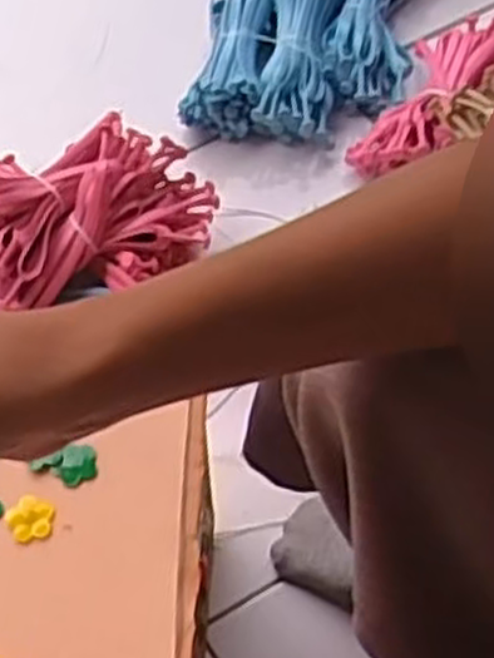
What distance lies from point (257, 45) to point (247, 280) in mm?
709

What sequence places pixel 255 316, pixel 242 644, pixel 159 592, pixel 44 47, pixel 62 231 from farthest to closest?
1. pixel 44 47
2. pixel 62 231
3. pixel 242 644
4. pixel 159 592
5. pixel 255 316

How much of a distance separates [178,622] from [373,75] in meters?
0.625

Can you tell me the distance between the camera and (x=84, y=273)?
82.0 centimetres

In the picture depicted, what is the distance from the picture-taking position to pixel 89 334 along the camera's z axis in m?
0.260

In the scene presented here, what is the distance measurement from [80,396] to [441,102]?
0.697m

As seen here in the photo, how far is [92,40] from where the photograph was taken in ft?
3.580

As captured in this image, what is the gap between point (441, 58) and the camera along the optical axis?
95.5cm

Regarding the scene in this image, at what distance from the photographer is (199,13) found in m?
1.096

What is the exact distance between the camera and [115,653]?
448mm

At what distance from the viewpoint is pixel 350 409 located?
1.191ft

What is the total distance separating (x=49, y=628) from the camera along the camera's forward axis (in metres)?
0.458

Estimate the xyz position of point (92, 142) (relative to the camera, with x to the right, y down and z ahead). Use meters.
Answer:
(-0.132, -0.159, 0.838)

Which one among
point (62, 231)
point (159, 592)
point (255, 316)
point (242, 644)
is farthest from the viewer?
point (62, 231)

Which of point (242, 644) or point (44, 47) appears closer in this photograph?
point (242, 644)

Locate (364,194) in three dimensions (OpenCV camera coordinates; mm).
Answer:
(36, -42, 320)

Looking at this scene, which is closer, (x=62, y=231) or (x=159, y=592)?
(x=159, y=592)

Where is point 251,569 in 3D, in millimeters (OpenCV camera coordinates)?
(2, 175, 719)

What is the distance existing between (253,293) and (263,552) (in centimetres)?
46.8

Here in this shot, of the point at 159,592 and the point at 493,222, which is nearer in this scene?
the point at 493,222

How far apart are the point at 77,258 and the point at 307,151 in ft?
0.841

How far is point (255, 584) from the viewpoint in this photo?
71.5 centimetres

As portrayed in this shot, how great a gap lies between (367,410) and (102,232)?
488mm
